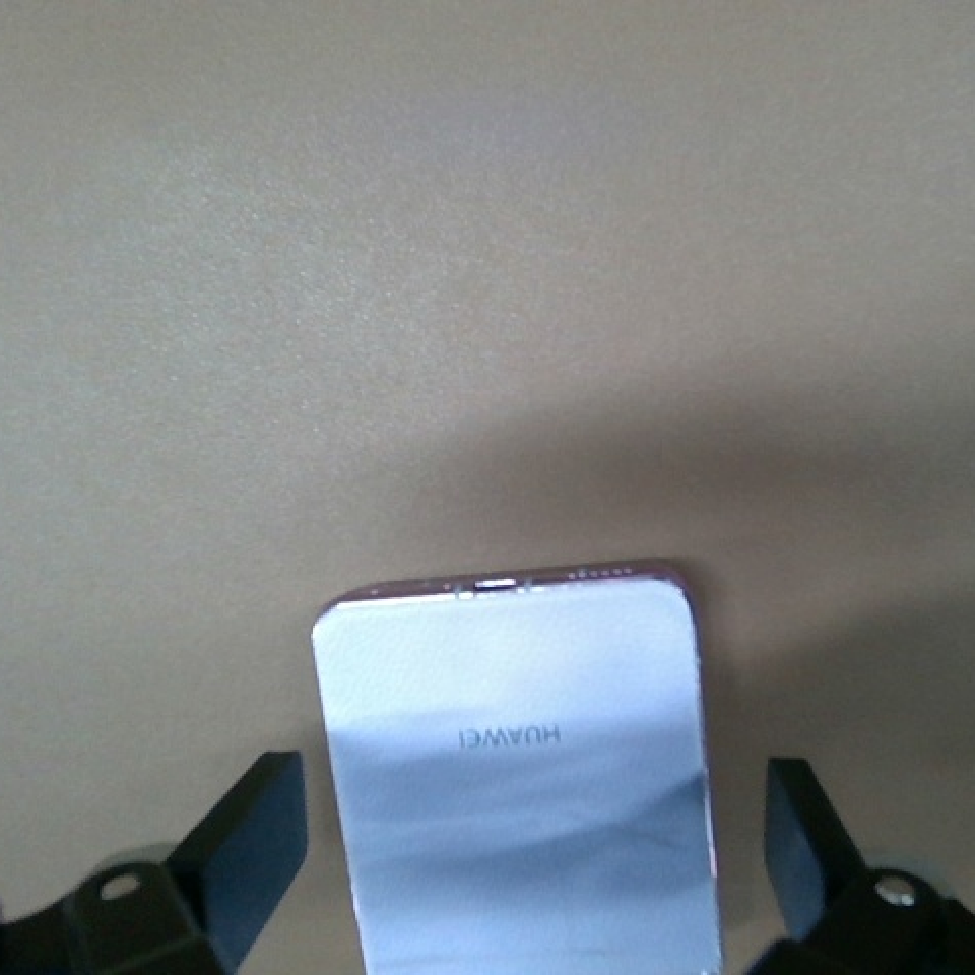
### Which direction along the image's vertical axis must the gripper shift to point at the phone? Tell me briefly.
Direction: up.

### Q: lateral offset of the phone from the end effector's fingertips. Tell me briefly.
Roughly 0.4 centimeters to the left.

